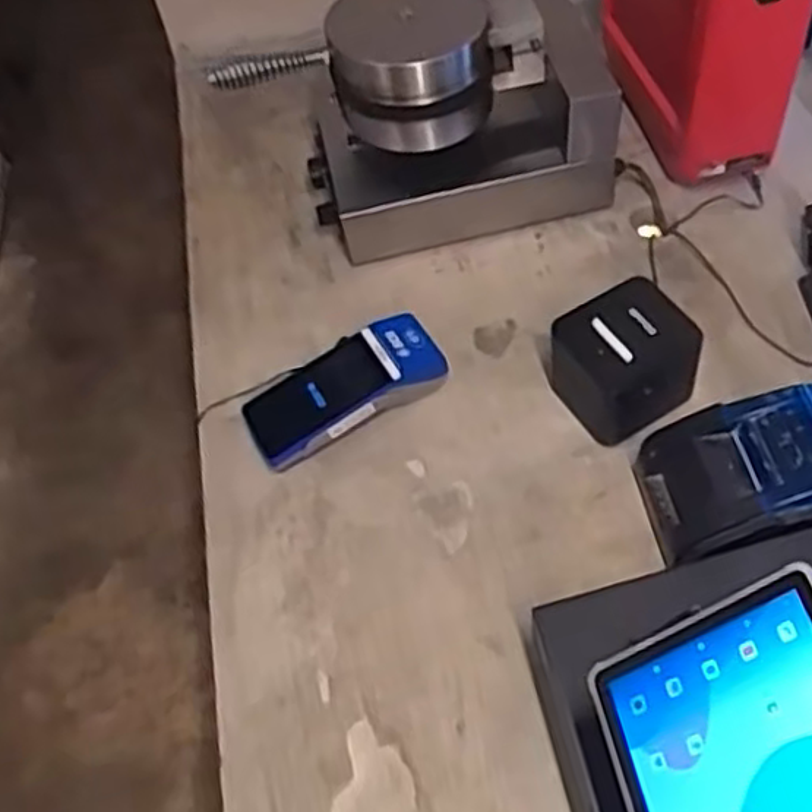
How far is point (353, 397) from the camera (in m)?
0.911
